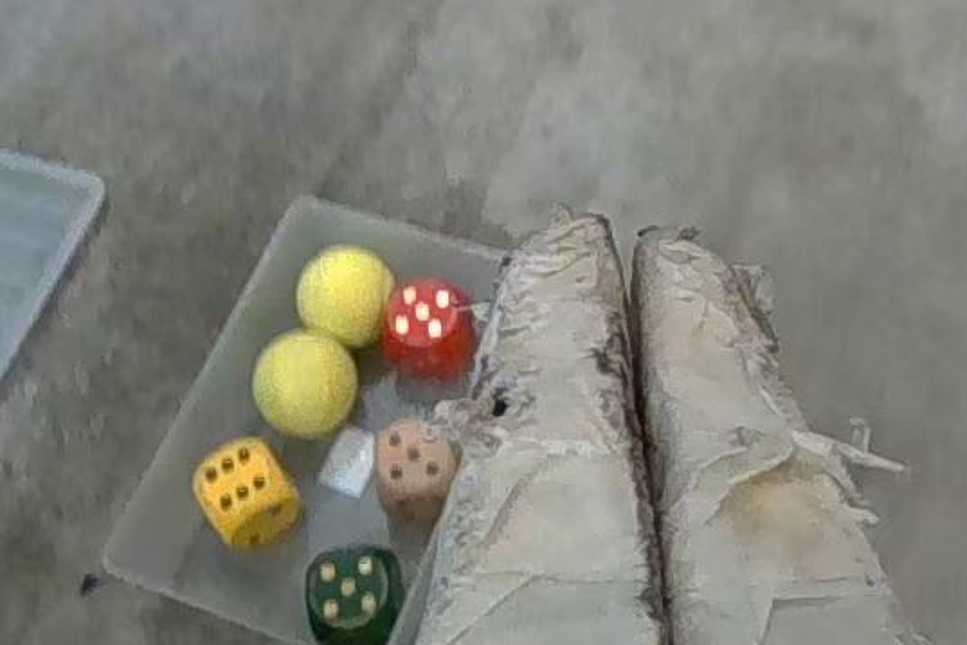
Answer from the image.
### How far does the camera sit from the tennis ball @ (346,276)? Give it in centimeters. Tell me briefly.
The tennis ball @ (346,276) sits about 75.7 cm away.

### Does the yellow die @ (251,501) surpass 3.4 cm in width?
Yes

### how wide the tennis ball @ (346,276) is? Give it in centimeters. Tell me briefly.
Approximately 6.1 cm.

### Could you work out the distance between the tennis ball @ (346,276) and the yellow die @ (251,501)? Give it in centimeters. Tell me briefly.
~15.8 cm

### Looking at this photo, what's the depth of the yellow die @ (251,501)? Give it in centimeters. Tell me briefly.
69.7 cm, roughly.

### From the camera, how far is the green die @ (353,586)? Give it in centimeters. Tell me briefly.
66.6 cm from the camera.

